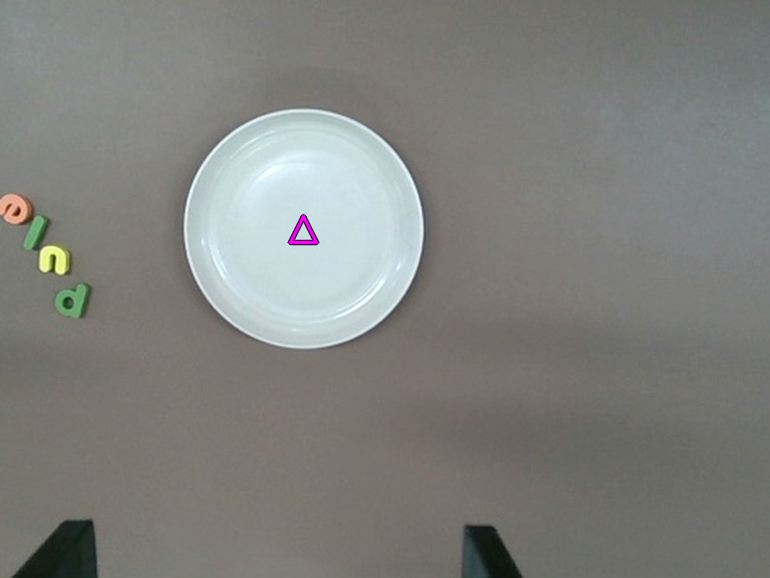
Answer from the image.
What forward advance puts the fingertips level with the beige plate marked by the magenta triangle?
Approximately 15.2 inches

